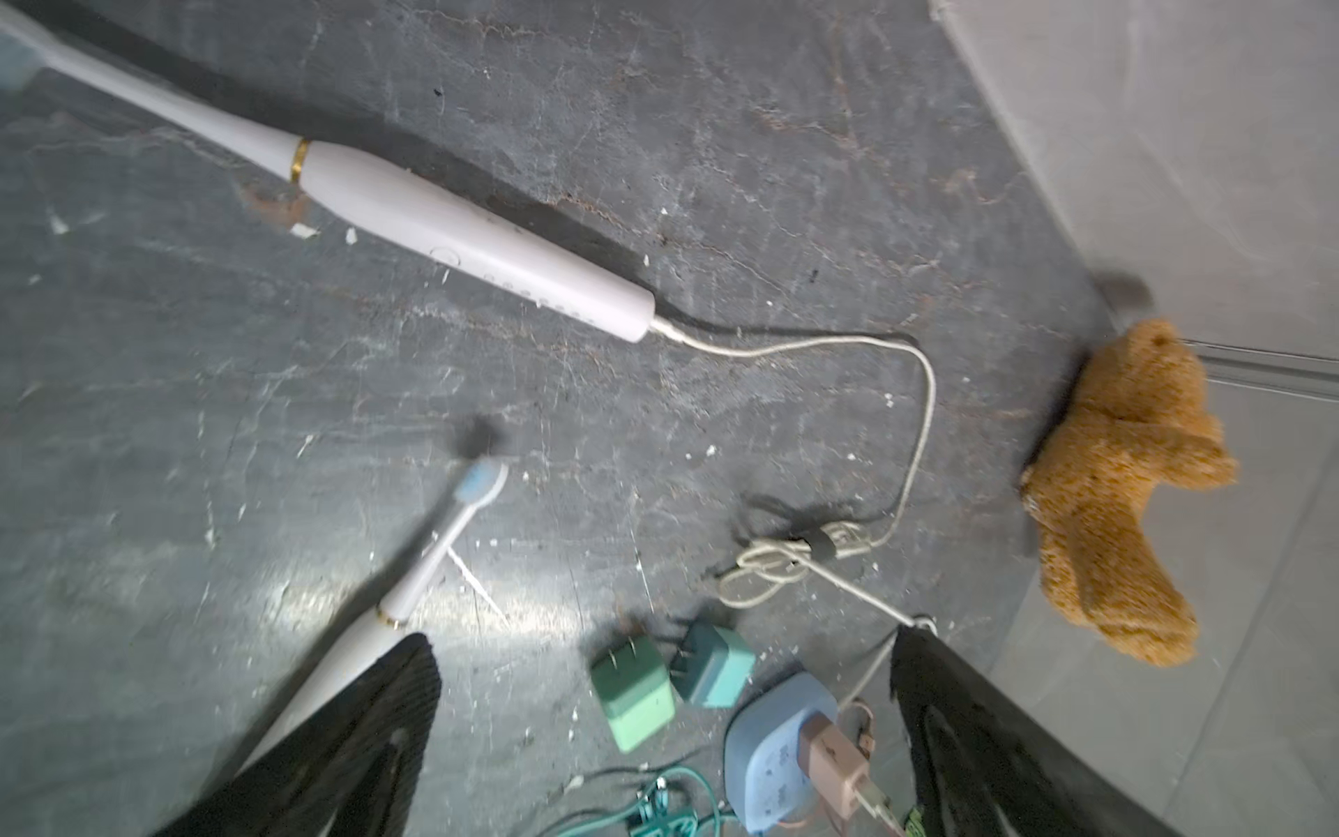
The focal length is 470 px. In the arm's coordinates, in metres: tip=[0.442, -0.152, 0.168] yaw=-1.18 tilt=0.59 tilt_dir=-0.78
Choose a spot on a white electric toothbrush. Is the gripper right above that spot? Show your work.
White electric toothbrush: pixel (383, 199)
Spot straight below the gripper: (498, 443)
Gap right in the image: about -0.035 m
Gap up in the image: about 0.097 m
Image right, in the arm's axes = (cos(yaw), sin(yaw)) = (cos(-1.18), sin(-1.18)) = (0.381, -0.925)
Image up, in the arm's axes = (-sin(yaw), cos(yaw)) = (0.925, 0.381)
Move = gap right * image right + gap up * image up = -0.035 * (0.381, -0.925) + 0.097 * (0.925, 0.381) = (0.076, 0.069) m
Target = tip + move = (0.442, -0.152) + (0.076, 0.069) = (0.518, -0.083) m
Distance to move = sqrt(0.076^2 + 0.069^2) = 0.103 m
Lined up (within 0.02 m)? 0.103 >= 0.02, so no
